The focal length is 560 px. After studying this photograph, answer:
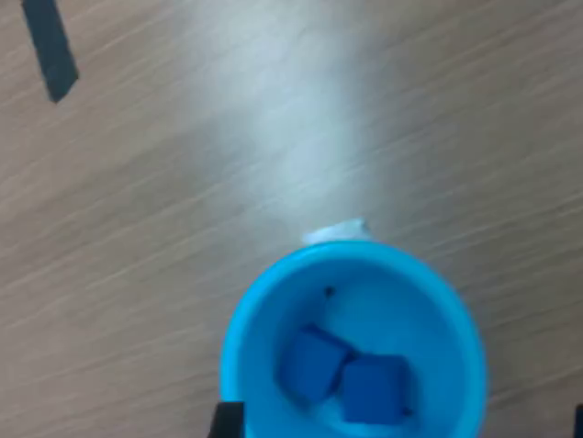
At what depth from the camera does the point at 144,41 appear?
0.327 metres

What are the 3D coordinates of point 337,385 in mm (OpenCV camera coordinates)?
(22, 78, 264)

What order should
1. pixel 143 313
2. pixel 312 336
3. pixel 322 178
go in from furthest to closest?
pixel 143 313 > pixel 322 178 > pixel 312 336

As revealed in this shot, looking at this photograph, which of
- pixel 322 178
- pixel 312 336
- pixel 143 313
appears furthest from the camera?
pixel 143 313

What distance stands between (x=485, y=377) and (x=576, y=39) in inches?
6.54

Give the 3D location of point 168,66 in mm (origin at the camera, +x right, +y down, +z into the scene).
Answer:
(-70, -87, 322)

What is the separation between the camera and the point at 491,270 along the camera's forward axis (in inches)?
10.56

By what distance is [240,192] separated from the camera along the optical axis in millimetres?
305

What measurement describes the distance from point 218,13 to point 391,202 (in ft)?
0.473

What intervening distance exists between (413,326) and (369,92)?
120mm

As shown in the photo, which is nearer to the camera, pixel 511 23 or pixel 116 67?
pixel 511 23

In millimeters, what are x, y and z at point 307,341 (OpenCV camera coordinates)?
(7, 56, 257)

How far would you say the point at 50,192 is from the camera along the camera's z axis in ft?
1.109

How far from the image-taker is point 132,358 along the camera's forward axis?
31.5cm

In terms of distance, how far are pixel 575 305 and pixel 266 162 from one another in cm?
16.4

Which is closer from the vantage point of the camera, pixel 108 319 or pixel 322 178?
pixel 322 178

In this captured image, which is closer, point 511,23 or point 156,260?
point 511,23

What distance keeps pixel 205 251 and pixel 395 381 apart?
0.123 meters

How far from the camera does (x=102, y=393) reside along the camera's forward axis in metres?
0.319

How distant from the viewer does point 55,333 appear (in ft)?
1.081

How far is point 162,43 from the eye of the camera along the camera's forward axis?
32.4 centimetres

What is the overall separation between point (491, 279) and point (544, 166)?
0.191ft

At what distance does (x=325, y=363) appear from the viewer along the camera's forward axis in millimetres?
252
